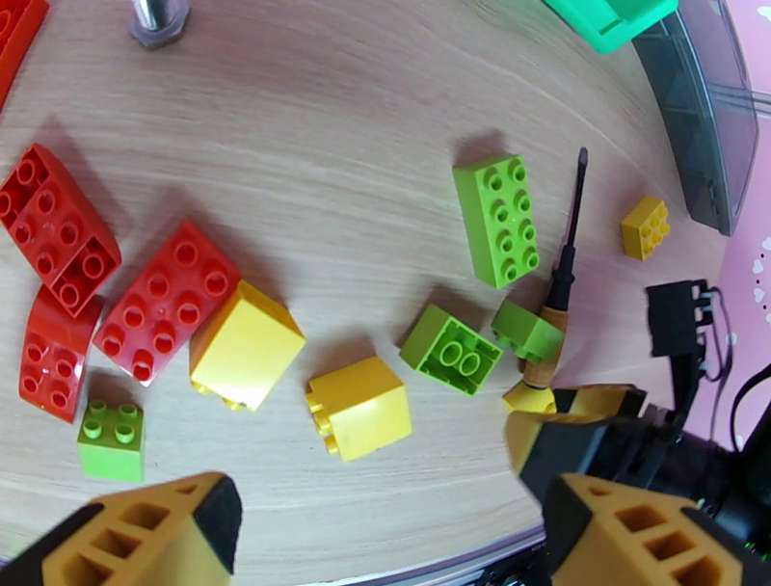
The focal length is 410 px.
(1) If the yellow brick at (359, 408) were nudged slightly to the left from the camera's view, would the yellow brick at (359, 408) and the grey metal nut at (153, 39) end up closer together or further apart?
Options: closer together | further apart
Solution: closer together
(2) To push the yellow brick at (359, 408) toward the grey metal nut at (153, 39), should I put my hand on the left or right side of the yellow brick at (359, 408), as seen from the camera?
Options: left | right
Solution: right
(3) To make 'the grey metal nut at (153, 39) is ___ the camera than the yellow brick at (359, 408)' false, which would you put in the blank, closer to or farther from?
Options: closer to | farther from
Solution: farther from
(4) Would the grey metal nut at (153, 39) need a longer hook than the yellow brick at (359, 408) to pull it in to the camera?
Options: yes | no
Solution: no
